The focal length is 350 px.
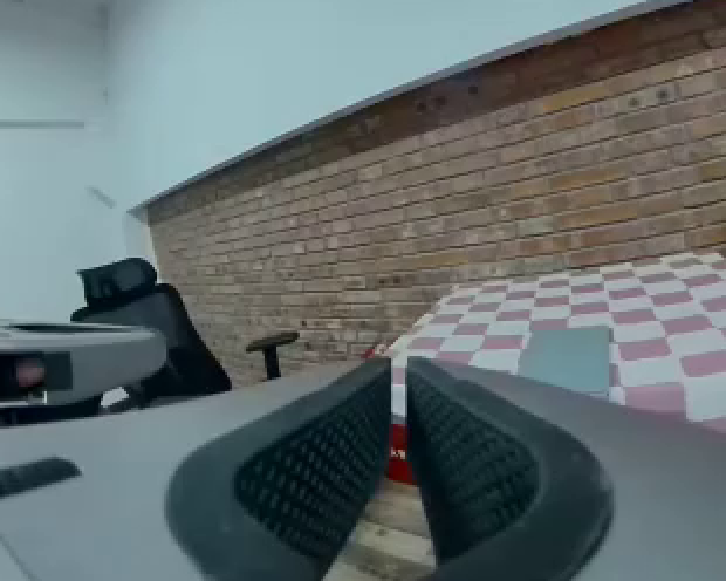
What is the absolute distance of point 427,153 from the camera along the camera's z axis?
109.8 cm

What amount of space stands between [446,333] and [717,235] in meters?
0.795

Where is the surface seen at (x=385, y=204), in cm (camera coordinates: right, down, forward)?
(7.9, -30.5, 125.6)

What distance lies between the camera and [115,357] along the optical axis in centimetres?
17.4

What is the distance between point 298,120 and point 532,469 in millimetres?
1336

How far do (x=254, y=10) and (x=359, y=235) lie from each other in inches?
42.05

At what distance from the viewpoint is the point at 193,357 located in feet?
4.892

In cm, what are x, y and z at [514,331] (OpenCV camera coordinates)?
(32.0, 9.9, 74.5)

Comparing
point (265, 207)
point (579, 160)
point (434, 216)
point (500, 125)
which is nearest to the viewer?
point (579, 160)

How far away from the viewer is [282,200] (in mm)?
1556

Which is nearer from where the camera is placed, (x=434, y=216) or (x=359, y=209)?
(x=434, y=216)

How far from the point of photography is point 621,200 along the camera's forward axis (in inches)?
32.18

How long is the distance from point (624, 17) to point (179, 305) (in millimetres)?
1931

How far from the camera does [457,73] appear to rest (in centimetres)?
94.3

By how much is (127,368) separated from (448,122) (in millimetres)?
1092

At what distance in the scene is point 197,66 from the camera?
1.469 meters

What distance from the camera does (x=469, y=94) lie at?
948 millimetres

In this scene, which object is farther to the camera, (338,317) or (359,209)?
(338,317)

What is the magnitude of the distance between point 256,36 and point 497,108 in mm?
1046

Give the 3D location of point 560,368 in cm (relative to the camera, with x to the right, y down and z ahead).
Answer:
(31.6, 14.2, 54.7)

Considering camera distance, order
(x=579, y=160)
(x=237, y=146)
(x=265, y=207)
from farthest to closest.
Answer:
(x=265, y=207) → (x=237, y=146) → (x=579, y=160)

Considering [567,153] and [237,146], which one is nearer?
[567,153]

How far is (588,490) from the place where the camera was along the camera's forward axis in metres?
0.053
